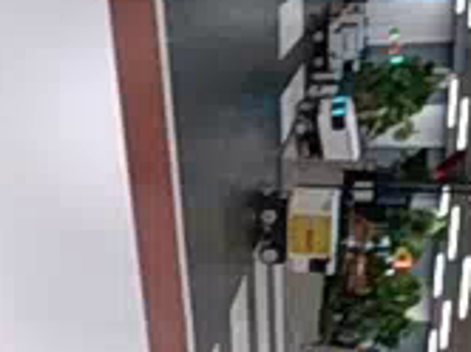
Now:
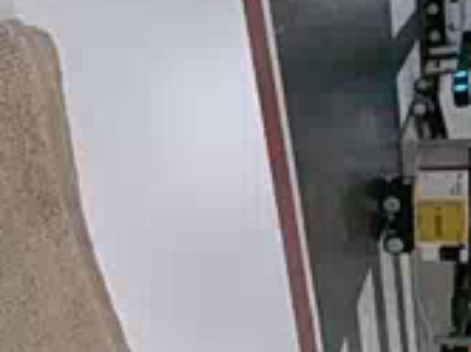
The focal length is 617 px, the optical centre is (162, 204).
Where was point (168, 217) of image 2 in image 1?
[15, 193]
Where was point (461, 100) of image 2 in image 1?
[337, 124]
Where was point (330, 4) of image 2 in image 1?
[223, 20]
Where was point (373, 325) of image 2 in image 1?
[244, 330]
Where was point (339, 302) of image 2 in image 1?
[213, 307]
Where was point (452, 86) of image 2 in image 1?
[330, 110]
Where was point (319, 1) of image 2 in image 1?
[212, 16]
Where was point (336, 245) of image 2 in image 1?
[214, 252]
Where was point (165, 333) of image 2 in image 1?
[5, 302]
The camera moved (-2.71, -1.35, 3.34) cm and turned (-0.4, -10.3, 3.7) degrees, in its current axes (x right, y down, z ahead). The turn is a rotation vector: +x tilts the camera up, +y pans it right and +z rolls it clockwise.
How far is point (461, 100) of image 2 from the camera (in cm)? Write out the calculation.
Match in image 1: (337, 124)
Lens distortion: small
With the camera's turn undone = (337, 124) rotated by (0.4, 10.3, -3.7) degrees = (459, 98)
Shift in x = 459 − 461 = -2 px, too small to triangulate
Depth ≈ 681.8 cm
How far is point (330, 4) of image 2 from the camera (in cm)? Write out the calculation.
Match in image 1: (223, 20)
Lens distortion: small
With the camera's turn undone = (223, 20) rotated by (0.4, 10.3, -3.7) degrees = (326, 2)
Shift in x = 326 − 330 = -4 px, too small to triangulate
Depth ≈ 402.1 cm
